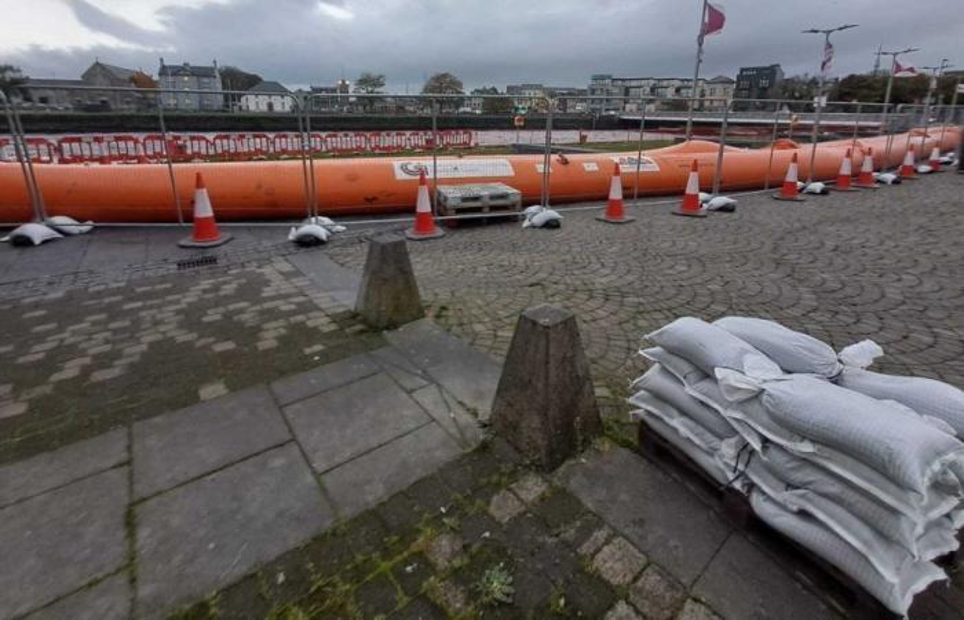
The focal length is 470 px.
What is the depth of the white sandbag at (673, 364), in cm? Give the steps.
Opposite edges: (638, 351), (708, 376)
True span ≈ 35.6 cm
Span in pixels = sqrt((708 - 638)^2 + (376 - 351)^2) = 74 px
Depth = focal length * true span / span in pixels = 470 * 35.6 / 74 = 226.1 cm
